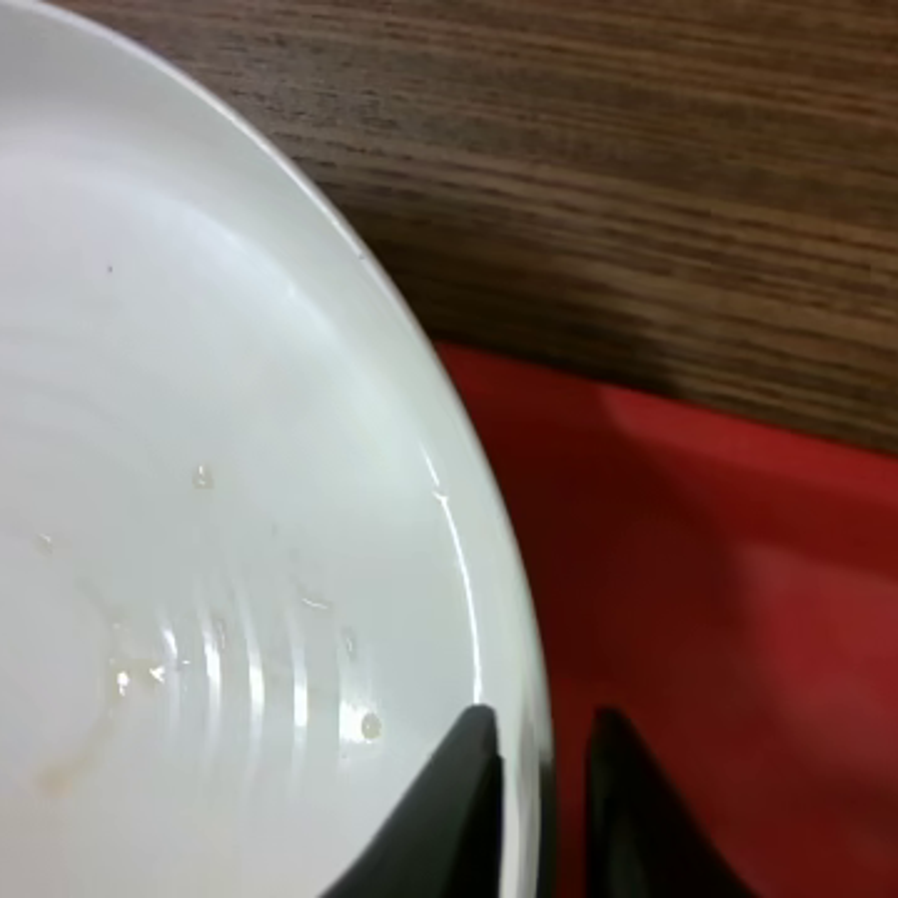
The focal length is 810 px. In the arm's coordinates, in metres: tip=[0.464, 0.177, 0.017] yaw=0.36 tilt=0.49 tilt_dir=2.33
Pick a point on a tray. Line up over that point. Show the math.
Tray: pixel (879, 674)
Going straight down, the gripper lands at: (574, 691)
Gap right in the picture ≈ 0.040 m
Gap up in the picture ≈ 0.005 m
Picture right, in the arm's axes = (cos(yaw), sin(yaw)) = (cos(0.36), sin(0.36)) = (0.936, 0.352)
Picture up, in the arm's axes = (-sin(yaw), cos(yaw)) = (-0.352, 0.936)
Move = gap right × picture right + gap up × picture up = 0.040 × (0.936, 0.352) + 0.005 × (-0.352, 0.936) = (0.036, 0.019) m
Target = tip + move = (0.464, 0.177) + (0.036, 0.019) = (0.500, 0.196) m
Distance to move = √(0.036² + 0.019²) = 0.041 m
Lined up before the move (within 0.02 m)? 0.041 ≥ 0.02, so no
